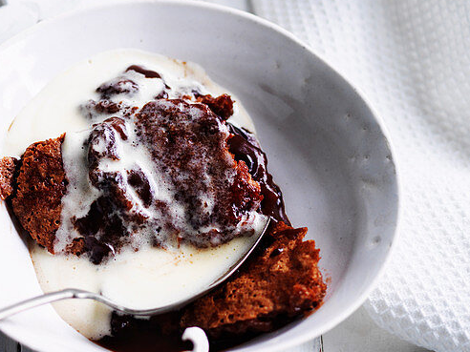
1. How far back from the lens is the serving of pudding seen at (154, 204)?
56.1 cm
2. From the camera, how far is the white ceramic bowl seen at (280, 110)?
61.2 cm
3. What distance separates pixel (442, 20) from the camera?
64.0 cm
4. How far is pixel (236, 316) from me, looking through this camera?
54.5 cm
5. how far away is pixel (450, 197) from the camera in this shot
60.2 cm
6. For the log: distance between the serving of pudding seen at (154, 204) and the white ceramic bowl seen at (280, 110)?
7.8 cm
7. Less than 40 cm between the lens and pixel (154, 14)? True or false?
false
8. Roughly how far is pixel (236, 316) from pixel (450, 197) in the actual scene?
10.9 cm
